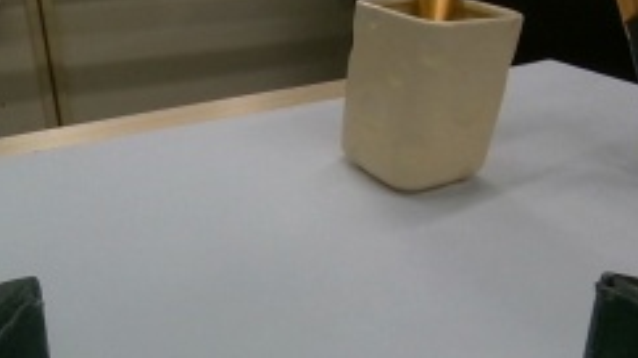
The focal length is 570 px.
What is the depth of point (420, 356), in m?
0.251
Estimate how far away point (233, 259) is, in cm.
31.0
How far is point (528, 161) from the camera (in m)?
0.429
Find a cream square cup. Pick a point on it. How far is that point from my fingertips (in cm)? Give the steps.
Where the fingertips would meet: at (308, 299), depth ≈ 11.4 cm
Cream square cup: at (428, 67), depth ≈ 32.5 cm
Ahead = object depth - fingertip depth = 32.5 - 11.4 = 21.1 cm
Right of the fingertips ≈ 8.7 cm
Down from the fingertips ≈ -11.8 cm
Total distance = √(ahead² + right² + down²) = √(21.1² + 8.7² + (-11.8)²) = 25.7 cm
